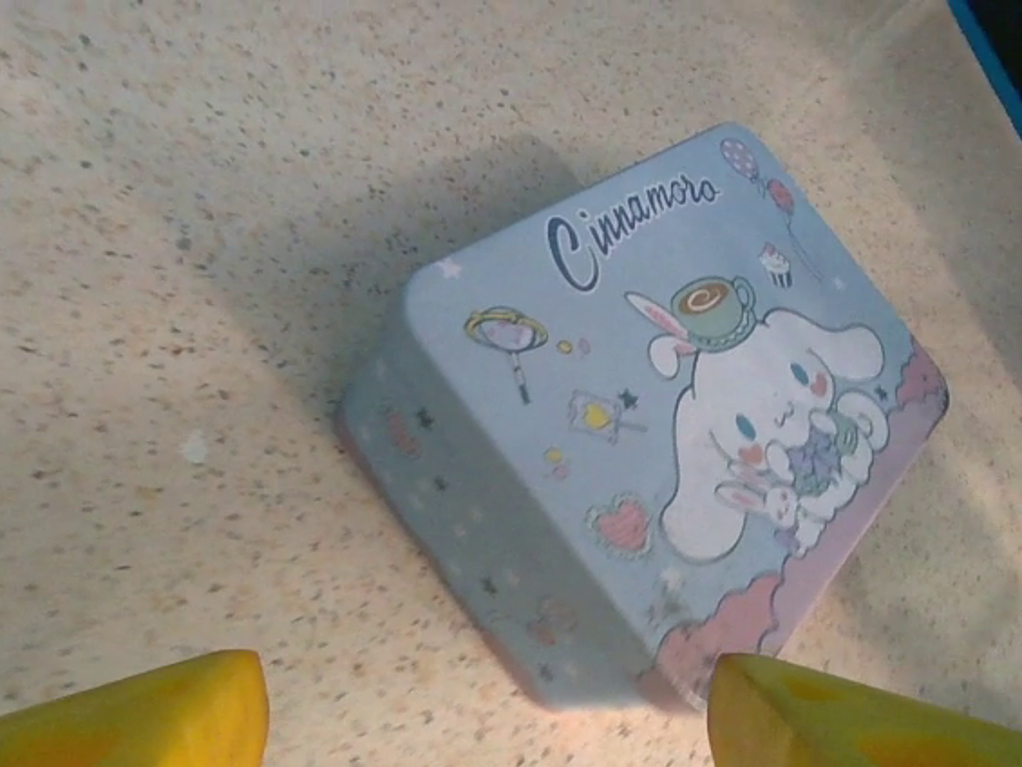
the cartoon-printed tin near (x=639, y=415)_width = 13 cm
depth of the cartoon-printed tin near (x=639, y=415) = 18 cm
